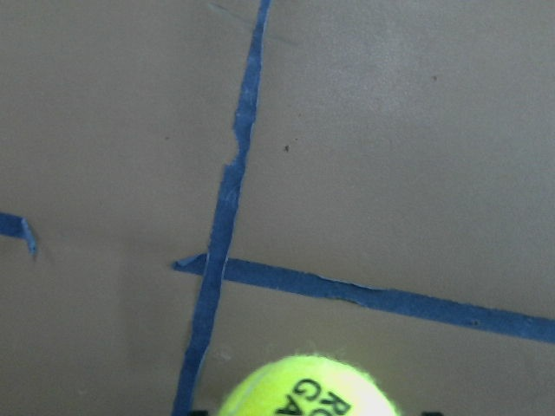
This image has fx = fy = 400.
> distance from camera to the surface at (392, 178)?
0.178 meters.
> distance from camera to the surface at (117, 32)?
0.192 meters.
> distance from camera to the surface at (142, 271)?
0.179 meters.
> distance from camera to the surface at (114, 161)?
0.185 meters.
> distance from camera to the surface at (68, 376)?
0.176 meters.
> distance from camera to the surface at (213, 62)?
0.188 meters.
